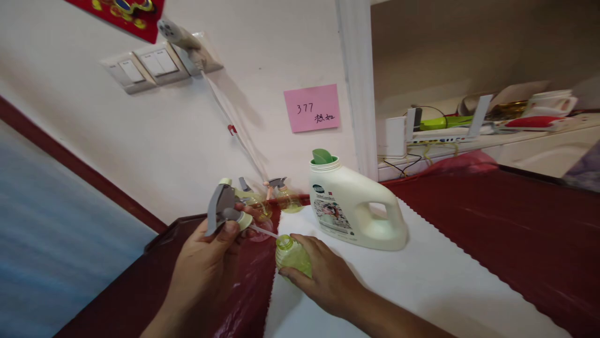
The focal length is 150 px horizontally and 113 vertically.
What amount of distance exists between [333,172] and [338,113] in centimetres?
26.4

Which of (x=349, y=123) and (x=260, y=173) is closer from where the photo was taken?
(x=349, y=123)

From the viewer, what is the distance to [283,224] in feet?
1.476

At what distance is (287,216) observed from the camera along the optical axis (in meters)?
0.481

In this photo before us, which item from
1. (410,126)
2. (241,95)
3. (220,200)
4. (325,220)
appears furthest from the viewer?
(410,126)

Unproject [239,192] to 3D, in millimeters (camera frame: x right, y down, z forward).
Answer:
(-82, 47, 217)

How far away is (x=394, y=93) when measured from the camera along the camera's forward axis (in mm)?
693

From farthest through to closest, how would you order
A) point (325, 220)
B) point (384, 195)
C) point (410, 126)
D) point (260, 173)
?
point (410, 126)
point (260, 173)
point (325, 220)
point (384, 195)

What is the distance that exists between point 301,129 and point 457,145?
550 mm

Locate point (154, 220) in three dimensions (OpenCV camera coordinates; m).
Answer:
(-0.591, 0.287, 0.621)

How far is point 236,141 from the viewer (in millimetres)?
451

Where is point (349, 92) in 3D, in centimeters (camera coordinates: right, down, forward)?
(14.1, -26.1, 38.1)

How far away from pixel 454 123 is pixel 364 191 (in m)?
0.850

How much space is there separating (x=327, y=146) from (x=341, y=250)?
0.360 metres

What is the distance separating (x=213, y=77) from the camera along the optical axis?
359mm

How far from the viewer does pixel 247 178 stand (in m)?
0.520

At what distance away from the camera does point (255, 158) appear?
0.482 metres

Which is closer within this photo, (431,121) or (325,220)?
(325,220)

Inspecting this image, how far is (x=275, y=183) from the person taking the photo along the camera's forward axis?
445 millimetres

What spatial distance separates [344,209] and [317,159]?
0.446 feet

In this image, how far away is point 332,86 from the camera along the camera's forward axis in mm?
377

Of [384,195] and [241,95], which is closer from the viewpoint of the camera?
[384,195]

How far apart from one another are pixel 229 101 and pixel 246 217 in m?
0.386
